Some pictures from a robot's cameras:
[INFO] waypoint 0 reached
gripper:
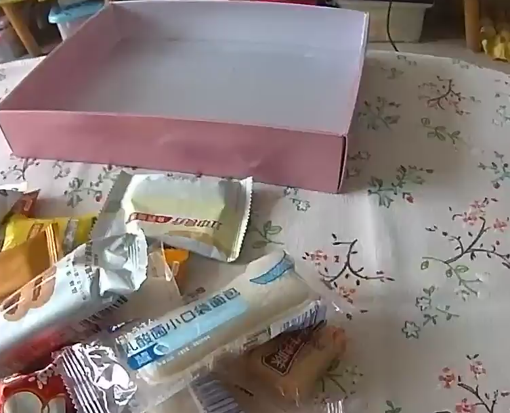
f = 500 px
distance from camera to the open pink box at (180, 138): 31.4 centimeters
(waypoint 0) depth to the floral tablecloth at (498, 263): 26.9 centimeters
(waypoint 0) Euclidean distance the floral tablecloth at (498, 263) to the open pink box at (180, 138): 20.6 centimeters
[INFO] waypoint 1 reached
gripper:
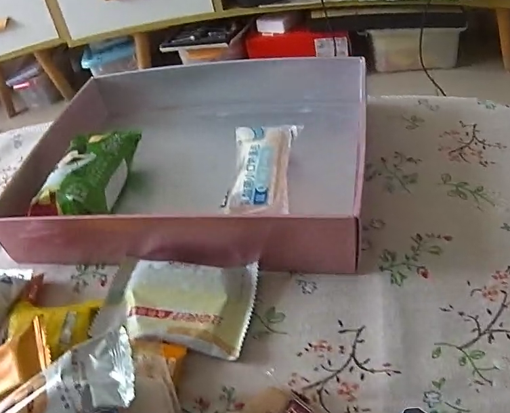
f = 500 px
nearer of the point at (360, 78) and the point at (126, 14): the point at (360, 78)
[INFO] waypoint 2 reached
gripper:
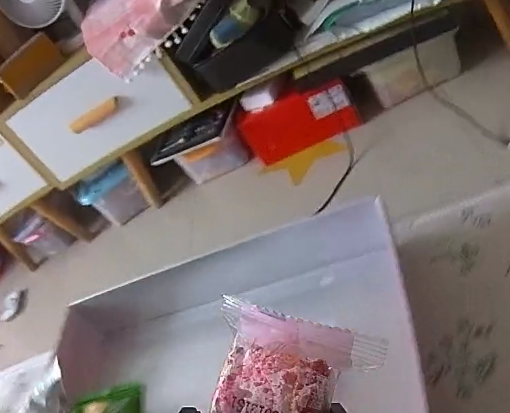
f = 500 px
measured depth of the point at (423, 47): 92.9 centimeters
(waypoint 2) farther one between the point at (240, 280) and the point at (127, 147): the point at (127, 147)
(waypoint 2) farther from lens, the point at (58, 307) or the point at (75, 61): the point at (58, 307)
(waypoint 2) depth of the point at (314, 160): 100.9 centimeters
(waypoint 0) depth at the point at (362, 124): 36.8 centimeters
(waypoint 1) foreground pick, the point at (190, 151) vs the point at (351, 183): the point at (351, 183)
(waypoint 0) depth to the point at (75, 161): 35.4 centimeters
